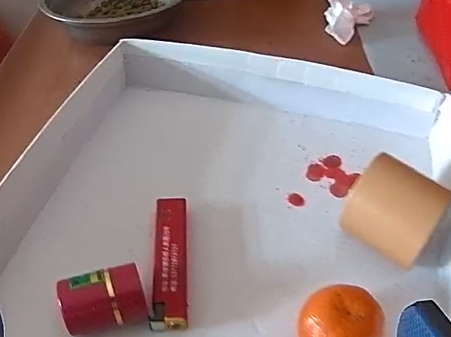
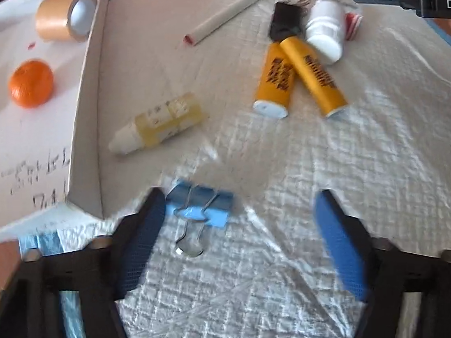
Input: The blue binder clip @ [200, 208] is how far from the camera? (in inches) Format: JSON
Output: {"value_in": 4.7}
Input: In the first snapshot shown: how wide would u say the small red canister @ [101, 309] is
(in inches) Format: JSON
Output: {"value_in": 1.1}
